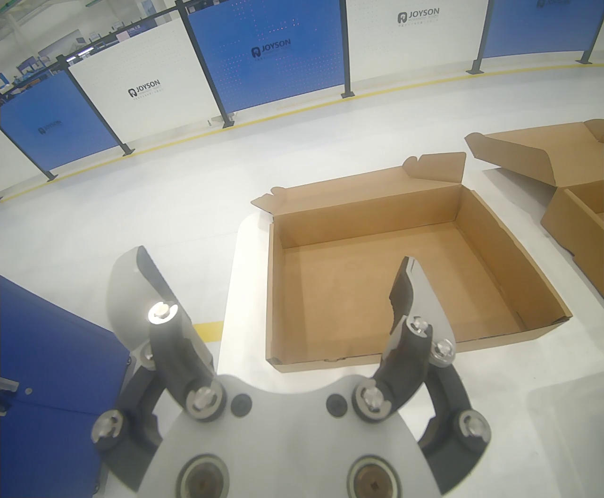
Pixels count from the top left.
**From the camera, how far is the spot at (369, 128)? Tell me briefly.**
In this image, the depth of the spot at (369, 128) is roughly 2.08 m.

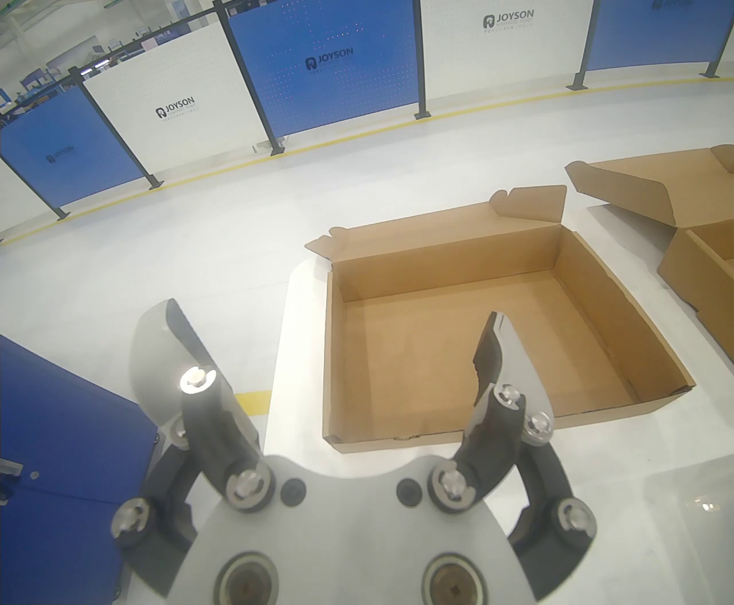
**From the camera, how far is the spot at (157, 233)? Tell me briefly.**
In this image, the depth of the spot at (157, 233) is roughly 2.28 m.

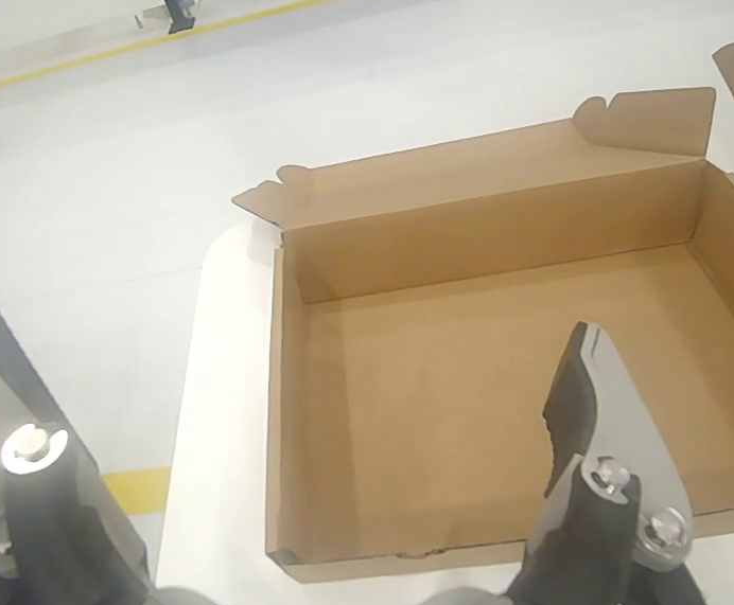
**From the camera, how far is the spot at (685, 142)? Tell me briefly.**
In this image, the depth of the spot at (685, 142) is roughly 0.40 m.

